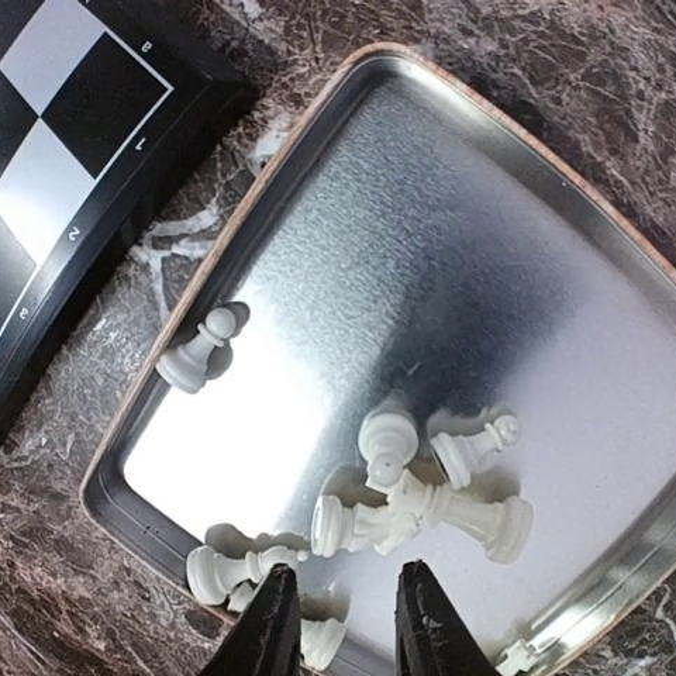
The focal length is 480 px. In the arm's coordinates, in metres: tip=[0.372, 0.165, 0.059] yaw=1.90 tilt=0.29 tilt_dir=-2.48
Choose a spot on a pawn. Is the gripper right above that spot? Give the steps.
Pawn: at (182, 365)
Going straight down, the gripper lands at: (361, 501)
Offset right in the image ≈ -0.047 m
Offset up in the image ≈ 0.039 m
Image right, in the arm's axes = (cos(yaw), sin(yaw)) = (cos(1.90), sin(1.90)) = (-0.323, 0.946)
Image up, in the arm's axes = (-sin(yaw), cos(yaw)) = (-0.946, -0.323)
Move = offset right * image right + offset up * image up = -0.047 * (-0.323, 0.946) + 0.039 * (-0.946, -0.323) = (-0.022, -0.057) m
Goal = tip + move = (0.372, 0.165) + (-0.022, -0.057) = (0.350, 0.108) m
Length of the move = sqrt((-0.022)^2 + (-0.057)^2) = 0.061 m
Lined up (within 0.02 m)? 0.061 >= 0.02, so no
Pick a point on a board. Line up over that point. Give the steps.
Board: at (54, 109)
Going straight down, the gripper lands at: (361, 501)
Offset right in the image ≈ -0.087 m
Offset up in the image ≈ 0.114 m
Image right, in the arm's axes = (cos(yaw), sin(yaw)) = (cos(1.90), sin(1.90)) = (-0.323, 0.946)
Image up, in the arm's axes = (-sin(yaw), cos(yaw)) = (-0.946, -0.323)
Move = offset right * image right + offset up * image up = -0.087 * (-0.323, 0.946) + 0.114 * (-0.946, -0.323) = (-0.080, -0.119) m
Goal = tip + move = (0.372, 0.165) + (-0.080, -0.119) = (0.292, 0.046) m
Length of the move = sqrt((-0.080)^2 + (-0.119)^2) = 0.143 m
Already lined up (within 0.02 m)? 0.143 >= 0.02, so no
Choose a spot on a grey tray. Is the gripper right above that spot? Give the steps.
Grey tray: at (413, 249)
Going straight down, the gripper lands at: (361, 501)
Offset right in the image ≈ 0.014 m
Offset up in the image ≈ 0.068 m
Image right, in the arm's axes = (cos(yaw), sin(yaw)) = (cos(1.90), sin(1.90)) = (-0.323, 0.946)
Image up, in the arm's axes = (-sin(yaw), cos(yaw)) = (-0.946, -0.323)
Move = offset right * image right + offset up * image up = 0.014 * (-0.323, 0.946) + 0.068 * (-0.946, -0.323) = (-0.069, -0.009) m
Goal = tip + move = (0.372, 0.165) + (-0.069, -0.009) = (0.303, 0.156) m
Length of the move = sqrt((-0.069)^2 + (-0.009)^2) = 0.070 m
Lined up (within 0.02 m)? 0.070 >= 0.02, so no
